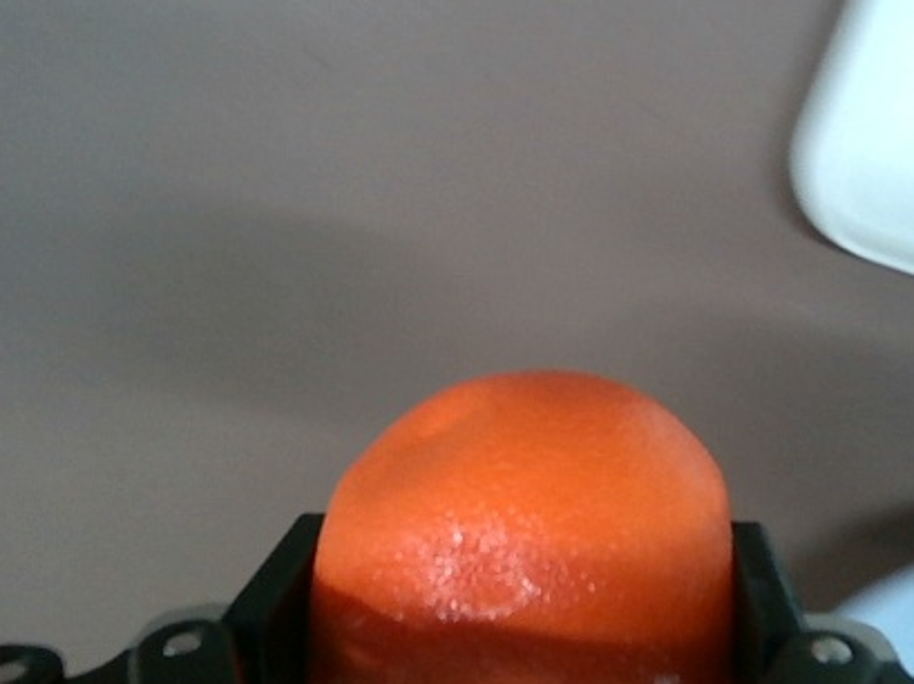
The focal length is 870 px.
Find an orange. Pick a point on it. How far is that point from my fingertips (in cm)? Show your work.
Where the fingertips would meet: pixel (531, 585), depth ≈ 16.4 cm
Orange: pixel (521, 593), depth ≈ 12.3 cm
Ahead = object depth - fingertip depth = 12.3 - 16.4 = -4.1 cm
Right of the fingertips ≈ 0.1 cm
Down from the fingertips ≈ -1.4 cm
Distance = sqrt(ahead^2 + right^2 + down^2) = sqrt((-4.1)^2 + 0.1^2 + (-1.4)^2) = 4.3 cm
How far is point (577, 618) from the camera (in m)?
0.123
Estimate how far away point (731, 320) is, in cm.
31.8
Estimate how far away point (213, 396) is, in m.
0.328
